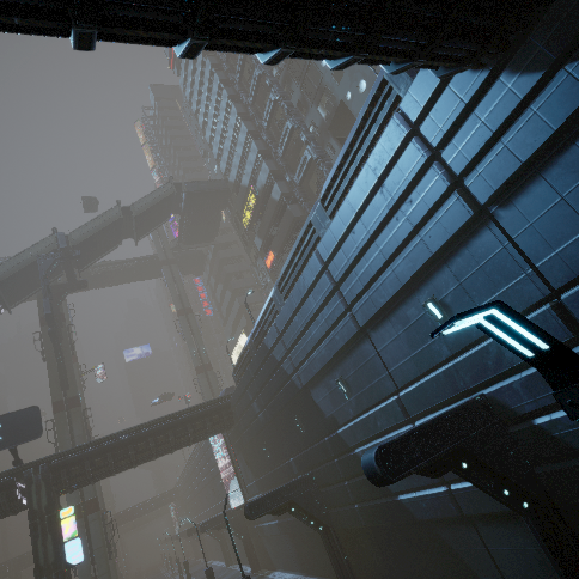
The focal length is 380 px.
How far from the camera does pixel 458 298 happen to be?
31.9ft

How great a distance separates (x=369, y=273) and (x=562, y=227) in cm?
563

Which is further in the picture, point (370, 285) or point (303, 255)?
point (303, 255)

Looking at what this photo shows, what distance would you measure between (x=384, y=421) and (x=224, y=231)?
55.8 meters

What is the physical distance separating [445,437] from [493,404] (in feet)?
5.67

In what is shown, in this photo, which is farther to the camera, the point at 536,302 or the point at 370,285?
the point at 370,285

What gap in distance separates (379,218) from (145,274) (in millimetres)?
56823

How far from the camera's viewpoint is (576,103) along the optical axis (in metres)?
6.55

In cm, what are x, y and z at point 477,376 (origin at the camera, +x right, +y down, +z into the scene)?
(462, 211, 947)

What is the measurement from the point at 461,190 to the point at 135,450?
85.3 feet

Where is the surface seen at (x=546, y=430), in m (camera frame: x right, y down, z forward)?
(5.46, 2.98, 8.26)

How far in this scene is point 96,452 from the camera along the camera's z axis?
991 inches

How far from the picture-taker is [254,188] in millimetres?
40109

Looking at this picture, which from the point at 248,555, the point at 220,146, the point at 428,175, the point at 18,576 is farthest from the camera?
the point at 18,576

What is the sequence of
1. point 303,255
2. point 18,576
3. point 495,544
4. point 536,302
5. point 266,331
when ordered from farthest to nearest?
point 18,576
point 266,331
point 303,255
point 495,544
point 536,302

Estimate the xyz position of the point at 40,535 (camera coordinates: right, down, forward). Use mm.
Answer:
(-14595, 14336, 22642)

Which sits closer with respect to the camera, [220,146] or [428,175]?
[428,175]

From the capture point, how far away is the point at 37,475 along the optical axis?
2613 cm

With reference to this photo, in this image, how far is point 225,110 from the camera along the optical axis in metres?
43.2

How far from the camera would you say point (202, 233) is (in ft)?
177

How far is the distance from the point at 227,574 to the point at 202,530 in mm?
8701

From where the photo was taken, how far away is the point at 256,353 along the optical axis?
73.9 feet

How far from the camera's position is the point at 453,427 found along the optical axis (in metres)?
8.66
